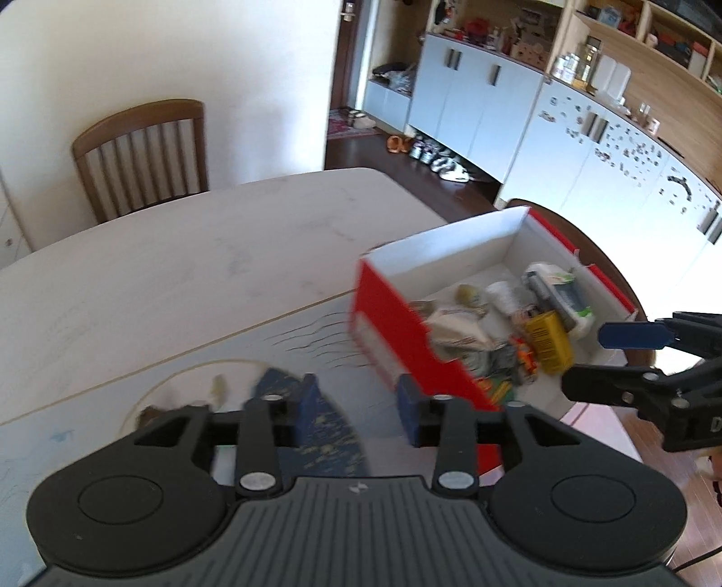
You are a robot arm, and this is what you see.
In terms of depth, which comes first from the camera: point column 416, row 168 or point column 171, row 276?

point column 171, row 276

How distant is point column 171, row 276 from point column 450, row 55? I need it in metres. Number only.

2.33

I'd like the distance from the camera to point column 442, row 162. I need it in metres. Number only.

2.24

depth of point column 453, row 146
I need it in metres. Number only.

2.16

